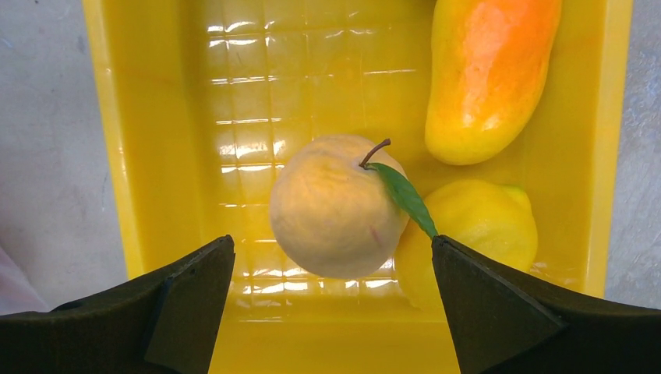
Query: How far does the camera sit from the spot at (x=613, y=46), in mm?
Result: The depth is 143 mm.
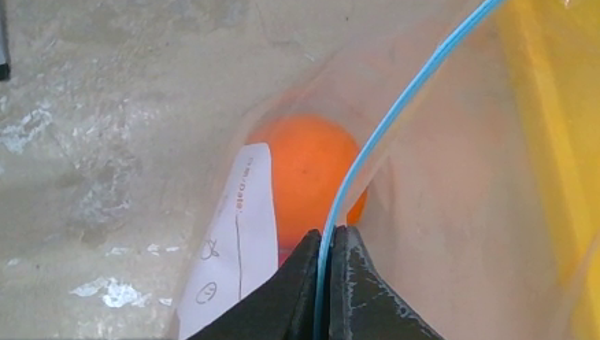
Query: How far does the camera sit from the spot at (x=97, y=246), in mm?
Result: The depth is 349 mm.
